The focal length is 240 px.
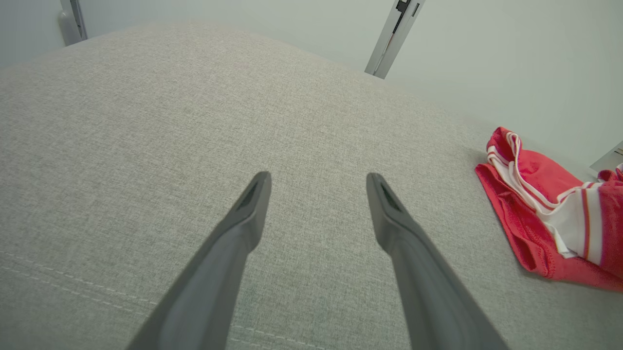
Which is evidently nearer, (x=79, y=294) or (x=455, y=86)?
(x=79, y=294)

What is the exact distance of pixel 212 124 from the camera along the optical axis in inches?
8.72

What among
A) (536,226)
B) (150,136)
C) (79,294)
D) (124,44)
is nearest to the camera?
(79,294)

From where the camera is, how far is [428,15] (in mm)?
675

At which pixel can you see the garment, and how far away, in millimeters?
(535, 213), 232 millimeters

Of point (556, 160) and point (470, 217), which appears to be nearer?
point (470, 217)

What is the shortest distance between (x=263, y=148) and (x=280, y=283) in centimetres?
11.5

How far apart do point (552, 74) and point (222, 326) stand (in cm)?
109.5

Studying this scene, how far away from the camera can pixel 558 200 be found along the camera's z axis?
0.23 m

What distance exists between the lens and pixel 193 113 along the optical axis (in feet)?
0.74

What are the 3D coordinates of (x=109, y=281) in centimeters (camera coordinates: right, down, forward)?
(-11.7, 6.6, 13.0)

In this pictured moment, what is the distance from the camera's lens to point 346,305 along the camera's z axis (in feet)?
0.52

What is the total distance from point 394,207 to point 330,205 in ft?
0.38

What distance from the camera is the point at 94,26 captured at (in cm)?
79.2

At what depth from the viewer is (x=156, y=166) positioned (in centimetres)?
17.9

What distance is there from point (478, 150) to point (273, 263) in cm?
32.8

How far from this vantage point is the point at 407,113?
355mm

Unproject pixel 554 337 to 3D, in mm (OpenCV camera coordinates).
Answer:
(201, 142, 181)
